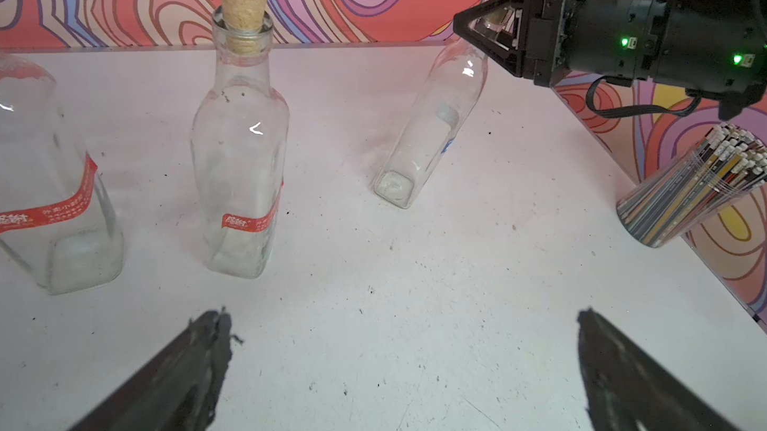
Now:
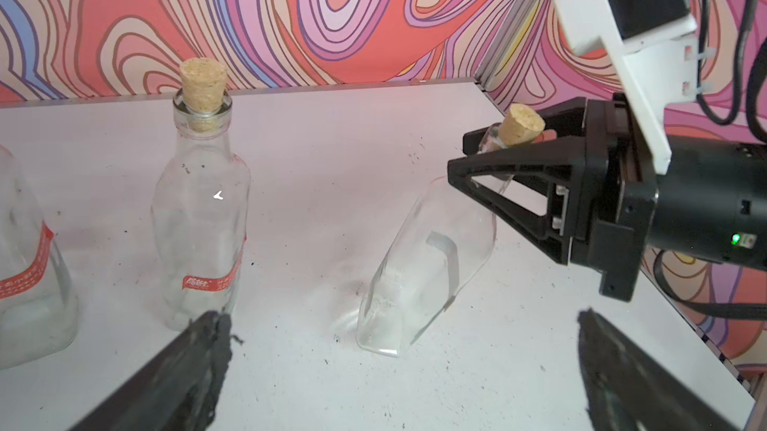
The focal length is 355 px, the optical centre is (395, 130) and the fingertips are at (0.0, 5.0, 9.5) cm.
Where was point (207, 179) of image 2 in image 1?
[247, 109]
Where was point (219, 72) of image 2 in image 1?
out of view
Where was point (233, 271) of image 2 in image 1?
[271, 213]
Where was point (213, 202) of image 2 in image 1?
[252, 136]
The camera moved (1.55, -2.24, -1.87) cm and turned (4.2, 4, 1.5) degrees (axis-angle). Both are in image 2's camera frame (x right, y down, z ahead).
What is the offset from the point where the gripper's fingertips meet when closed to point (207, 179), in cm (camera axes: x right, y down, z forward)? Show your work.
Match in image 1: (247, 109)
Lens distortion: small, but non-square pixels can throw off triangulation
Depth ≈ 22.2 cm
Right of the camera ≈ -11.8 cm
Down from the camera ≈ 2.9 cm
From the fingertips = (right, down, depth) - fingertips = (-11.8, 2.9, 22.2) - (0.0, 5.0, 9.5) = (-11.8, -2.1, 12.7) cm
Would the fingertips close on that exact spot? no
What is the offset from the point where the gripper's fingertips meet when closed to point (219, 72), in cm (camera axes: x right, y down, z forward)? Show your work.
Match in image 1: out of view, so can't triangulate
Depth ≈ 19.4 cm
Right of the camera ≈ -9.7 cm
Down from the camera ≈ -3.0 cm
From the fingertips = (right, down, depth) - fingertips = (-9.7, -3.0, 19.4) - (0.0, 5.0, 9.5) = (-9.7, -8.0, 9.9) cm
Would the fingertips close on that exact spot? no
